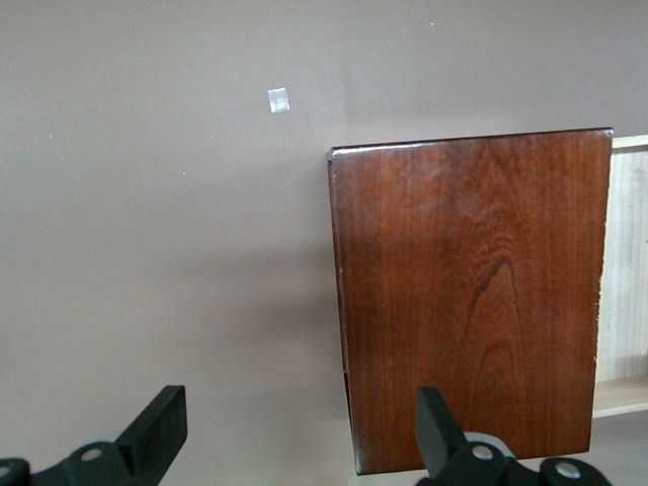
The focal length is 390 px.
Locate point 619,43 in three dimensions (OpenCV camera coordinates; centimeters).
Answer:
(39.9, -27.9, 53.3)

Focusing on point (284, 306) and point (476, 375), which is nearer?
point (476, 375)

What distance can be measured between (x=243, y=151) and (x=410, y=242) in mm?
296

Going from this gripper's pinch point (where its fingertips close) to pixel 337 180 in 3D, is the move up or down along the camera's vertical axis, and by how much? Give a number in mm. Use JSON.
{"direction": "up", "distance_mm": 122}

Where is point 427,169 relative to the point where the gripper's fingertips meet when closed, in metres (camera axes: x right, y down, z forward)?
(0.101, -0.132, 0.187)

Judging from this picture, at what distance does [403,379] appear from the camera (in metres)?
0.393

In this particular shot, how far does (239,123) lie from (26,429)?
592 millimetres

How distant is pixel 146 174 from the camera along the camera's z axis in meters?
0.548

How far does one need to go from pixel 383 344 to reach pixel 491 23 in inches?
17.77

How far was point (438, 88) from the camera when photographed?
538mm

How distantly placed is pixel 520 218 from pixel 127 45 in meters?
0.526

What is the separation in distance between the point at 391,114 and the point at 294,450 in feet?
1.804

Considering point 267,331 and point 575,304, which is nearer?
point 575,304

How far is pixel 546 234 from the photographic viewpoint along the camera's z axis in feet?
1.208

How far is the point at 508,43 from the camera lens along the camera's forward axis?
528 millimetres

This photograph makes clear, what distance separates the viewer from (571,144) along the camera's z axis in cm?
35.2

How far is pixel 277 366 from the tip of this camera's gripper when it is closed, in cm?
47.2

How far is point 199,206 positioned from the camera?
560 mm

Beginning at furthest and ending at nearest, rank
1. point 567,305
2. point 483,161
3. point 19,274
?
point 19,274, point 567,305, point 483,161

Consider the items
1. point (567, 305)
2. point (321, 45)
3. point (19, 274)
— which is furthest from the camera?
point (19, 274)

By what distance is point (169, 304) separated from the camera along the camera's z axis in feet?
1.931

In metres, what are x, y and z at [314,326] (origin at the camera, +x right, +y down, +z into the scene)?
(-0.020, 0.122, 0.604)

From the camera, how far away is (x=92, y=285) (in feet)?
1.898

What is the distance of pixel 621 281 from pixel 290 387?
0.483m

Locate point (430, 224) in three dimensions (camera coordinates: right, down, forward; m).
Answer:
(0.096, -0.021, 0.362)

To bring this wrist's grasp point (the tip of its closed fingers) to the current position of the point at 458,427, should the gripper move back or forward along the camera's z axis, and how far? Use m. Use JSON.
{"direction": "back", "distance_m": 0.046}

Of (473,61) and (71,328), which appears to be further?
(71,328)
